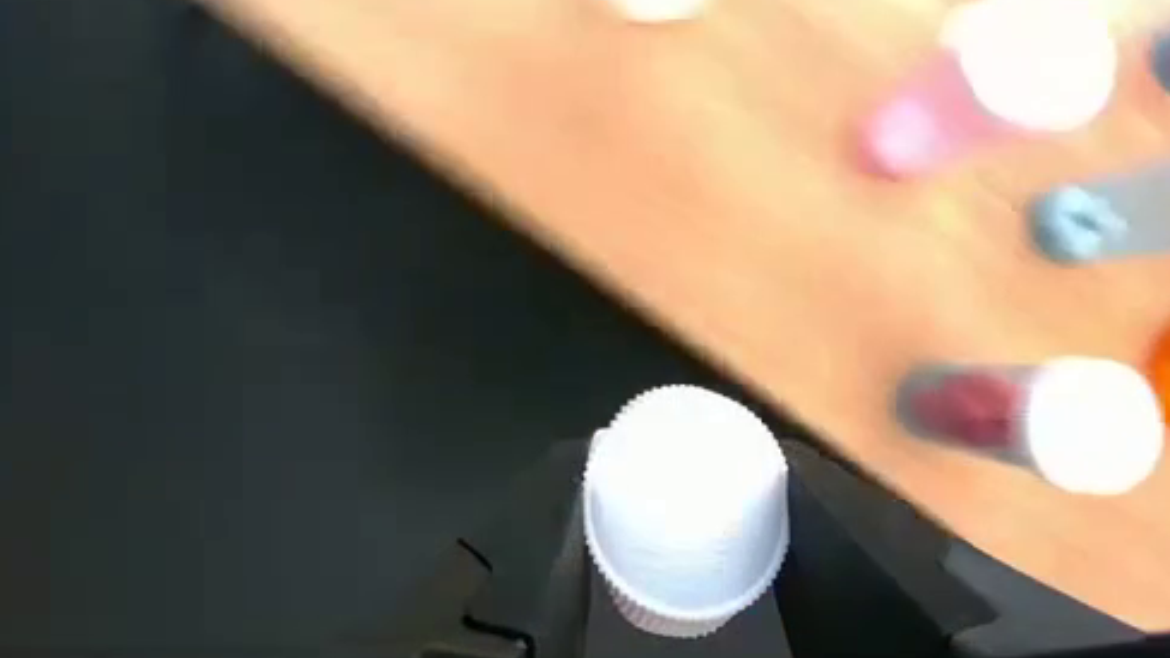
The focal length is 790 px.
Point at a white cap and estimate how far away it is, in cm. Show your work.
Position in the image: (1094, 428)
Opposite edges: (1019, 426), (1163, 426)
Size in pixels = 1163 − 1019 = 144 px
True size ≈ 2.7 cm
Distance = focal length × true size / size in pixels = 790 × 2.7 / 144 = 14.8 cm
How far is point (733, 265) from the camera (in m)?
0.205
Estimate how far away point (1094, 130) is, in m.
0.217
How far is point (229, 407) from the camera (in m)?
0.233
